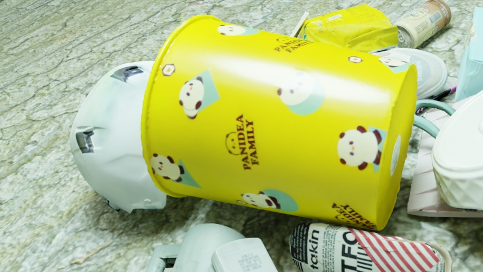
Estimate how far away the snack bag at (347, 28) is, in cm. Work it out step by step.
Opposite edges: (304, 21), (397, 41)
Physical size ≈ 17.2 cm
Apparent size = √((397 − 304)² + (41 − 21)²) = 95 px
Focal length ≈ 520 px
Distance from the camera = focal length × physical size / apparent size = 520 × 17.2 / 95 = 94.1 cm
